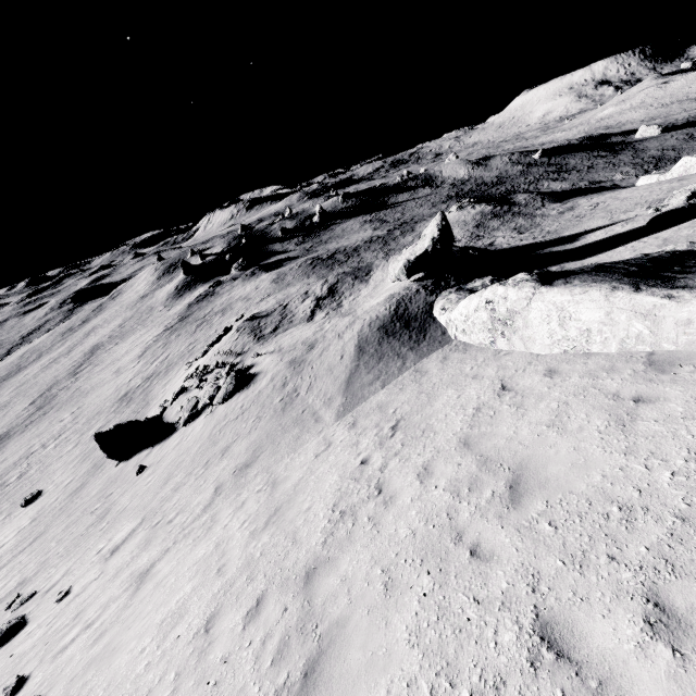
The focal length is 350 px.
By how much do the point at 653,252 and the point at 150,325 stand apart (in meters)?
65.1

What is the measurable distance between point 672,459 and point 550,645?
3159mm

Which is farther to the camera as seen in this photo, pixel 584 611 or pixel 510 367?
pixel 510 367

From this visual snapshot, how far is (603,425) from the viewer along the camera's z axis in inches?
242

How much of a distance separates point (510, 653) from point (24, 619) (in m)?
15.2

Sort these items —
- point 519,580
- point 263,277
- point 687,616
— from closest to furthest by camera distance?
point 687,616 → point 519,580 → point 263,277

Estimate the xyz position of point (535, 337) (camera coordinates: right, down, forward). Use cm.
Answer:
(538, -30, 998)

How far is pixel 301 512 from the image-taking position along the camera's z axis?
333 inches

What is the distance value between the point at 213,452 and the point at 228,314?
32250 millimetres

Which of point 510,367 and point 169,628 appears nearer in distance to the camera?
point 169,628

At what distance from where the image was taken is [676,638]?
3.25m

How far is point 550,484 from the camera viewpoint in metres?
5.56

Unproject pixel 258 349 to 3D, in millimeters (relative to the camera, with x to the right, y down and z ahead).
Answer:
(-5781, 105, 22422)

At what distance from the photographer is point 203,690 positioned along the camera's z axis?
5.39m

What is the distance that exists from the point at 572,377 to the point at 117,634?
38.9 feet

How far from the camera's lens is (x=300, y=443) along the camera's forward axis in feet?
40.3

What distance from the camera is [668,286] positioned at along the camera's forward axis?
8.08 m

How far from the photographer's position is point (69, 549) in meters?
14.4

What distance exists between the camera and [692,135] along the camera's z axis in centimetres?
7406

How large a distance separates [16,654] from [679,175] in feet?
163

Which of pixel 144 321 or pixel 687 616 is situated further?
pixel 144 321

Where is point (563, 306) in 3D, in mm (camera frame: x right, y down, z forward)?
(5743, -1114, 9258)

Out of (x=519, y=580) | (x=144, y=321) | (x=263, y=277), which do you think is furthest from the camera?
(x=144, y=321)
